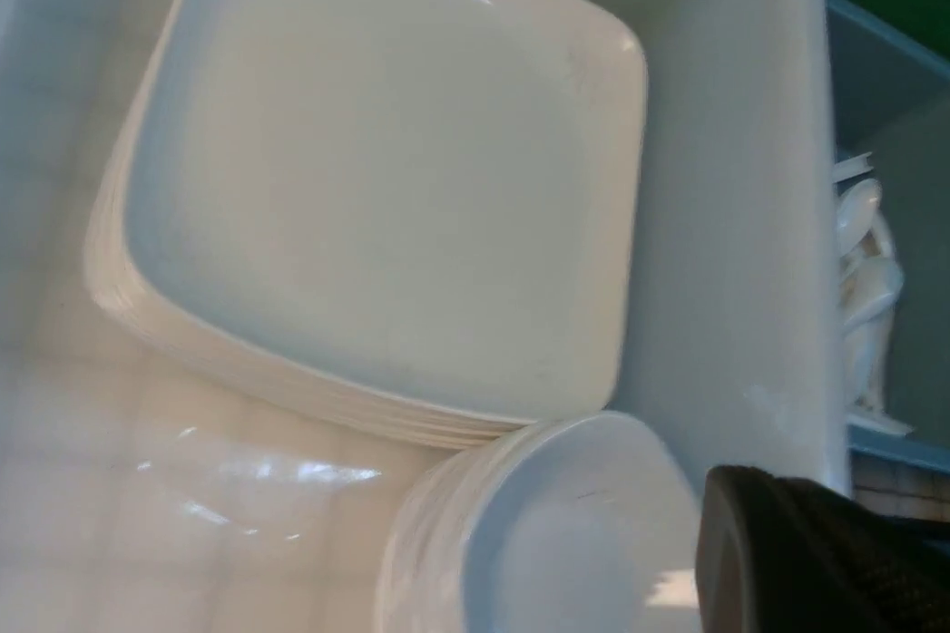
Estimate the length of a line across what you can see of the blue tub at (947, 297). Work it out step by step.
Actual size ≈ 28.9 cm
Edge pixels: (918, 44), (941, 471)
Size in the image = √((941 - 918)² + (471 - 44)²) = 428 px
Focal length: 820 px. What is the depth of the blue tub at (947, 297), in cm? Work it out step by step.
Depth = focal length · actual size / size in the image = 820 · 28.9 / 428 = 55.4 cm
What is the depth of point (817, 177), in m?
0.378
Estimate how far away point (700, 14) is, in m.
0.462
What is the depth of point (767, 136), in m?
0.401
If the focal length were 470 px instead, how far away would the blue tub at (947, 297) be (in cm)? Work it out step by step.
Depth = focal length · actual size / size in the image = 470 · 28.9 / 428 = 31.7 cm
